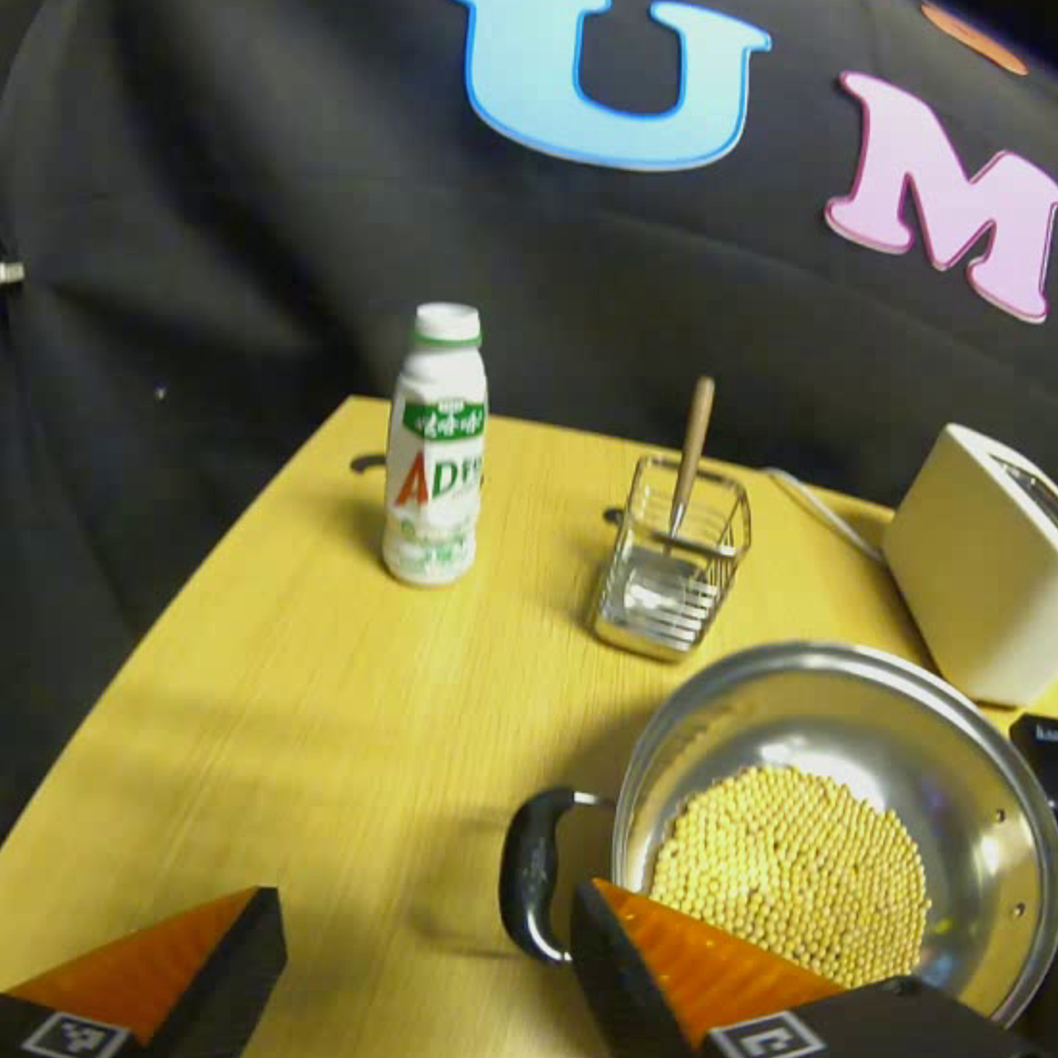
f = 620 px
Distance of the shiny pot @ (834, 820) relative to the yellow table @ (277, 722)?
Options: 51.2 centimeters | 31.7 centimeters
31.7 centimeters
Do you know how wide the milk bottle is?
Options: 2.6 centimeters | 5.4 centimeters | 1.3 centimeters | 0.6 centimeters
5.4 centimeters
